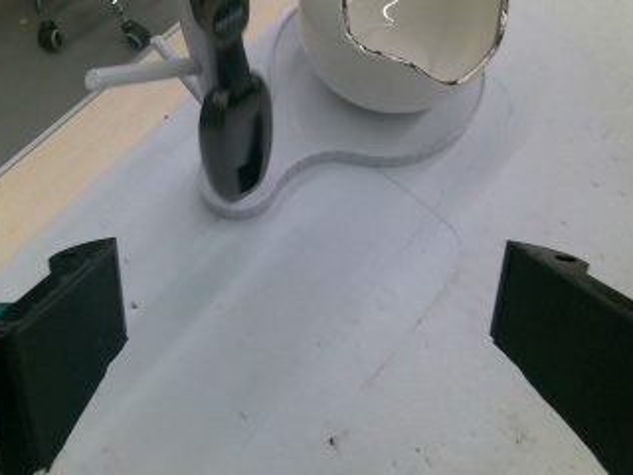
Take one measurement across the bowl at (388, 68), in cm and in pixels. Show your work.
True size ≈ 11.5 cm
Opposite edges: (309, 56), (491, 56)
Apparent size = 491 - 309 = 182 px
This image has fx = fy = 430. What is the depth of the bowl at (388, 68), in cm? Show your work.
Distance = focal length · true size / apparent size = 430 · 11.5 / 182 = 27.2 cm
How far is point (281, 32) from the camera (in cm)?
34.6
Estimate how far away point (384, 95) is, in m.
0.273
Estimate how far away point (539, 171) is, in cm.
31.9
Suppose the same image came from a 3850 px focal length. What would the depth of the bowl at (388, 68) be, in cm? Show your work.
Distance = focal length · true size / apparent size = 3850 · 11.5 / 182 = 243.3 cm
